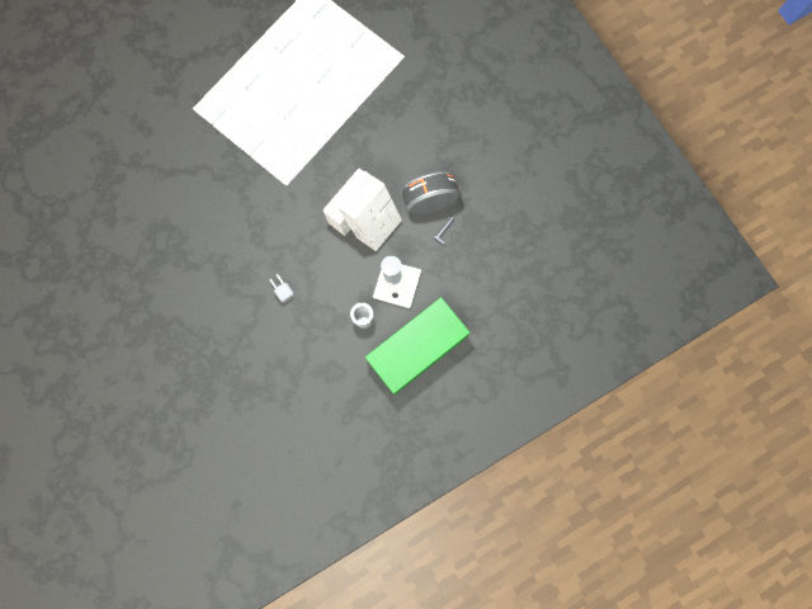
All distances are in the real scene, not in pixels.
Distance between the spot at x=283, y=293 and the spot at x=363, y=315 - 128 mm
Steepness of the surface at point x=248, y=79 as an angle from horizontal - 0 degrees
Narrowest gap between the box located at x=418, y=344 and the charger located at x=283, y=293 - 153 mm
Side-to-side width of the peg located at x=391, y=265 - 29 mm
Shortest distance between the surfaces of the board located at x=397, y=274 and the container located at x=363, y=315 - 20 mm
